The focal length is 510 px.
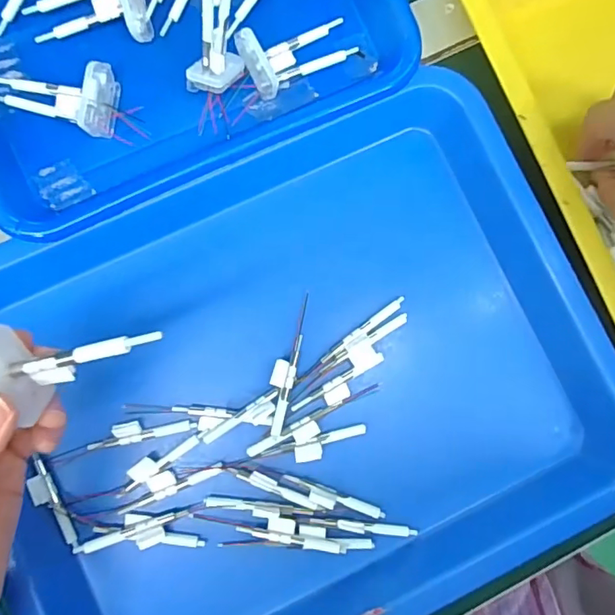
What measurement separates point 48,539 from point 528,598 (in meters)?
0.263

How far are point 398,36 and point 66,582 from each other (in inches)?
13.54

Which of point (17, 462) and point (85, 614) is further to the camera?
point (85, 614)

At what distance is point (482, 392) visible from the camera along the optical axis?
29.8 cm

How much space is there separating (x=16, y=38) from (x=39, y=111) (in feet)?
0.150

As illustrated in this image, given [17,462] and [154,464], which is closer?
[17,462]

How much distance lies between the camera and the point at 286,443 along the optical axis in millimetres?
286

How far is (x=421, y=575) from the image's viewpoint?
0.284 meters

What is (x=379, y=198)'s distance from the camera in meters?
0.307

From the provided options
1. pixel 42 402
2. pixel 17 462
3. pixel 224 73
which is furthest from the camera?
pixel 224 73

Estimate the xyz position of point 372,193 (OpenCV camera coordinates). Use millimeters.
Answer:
(39, -69, 307)

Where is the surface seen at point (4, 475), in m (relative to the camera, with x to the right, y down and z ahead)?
(-0.127, 0.070, 0.215)

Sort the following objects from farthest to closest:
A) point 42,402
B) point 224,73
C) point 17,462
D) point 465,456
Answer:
point 465,456 → point 224,73 → point 17,462 → point 42,402

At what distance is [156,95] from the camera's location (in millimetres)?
292

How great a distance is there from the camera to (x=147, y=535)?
274 mm

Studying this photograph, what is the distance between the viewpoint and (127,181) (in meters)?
0.291

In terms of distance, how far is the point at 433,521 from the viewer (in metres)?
0.287

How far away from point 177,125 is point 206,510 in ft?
0.709

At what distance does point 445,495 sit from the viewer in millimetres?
291

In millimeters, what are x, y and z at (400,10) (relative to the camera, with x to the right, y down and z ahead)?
(52, -164, 280)

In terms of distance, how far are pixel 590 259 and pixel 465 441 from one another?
4.86 inches

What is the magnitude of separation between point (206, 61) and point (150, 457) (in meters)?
0.212

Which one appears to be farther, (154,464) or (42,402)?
(154,464)
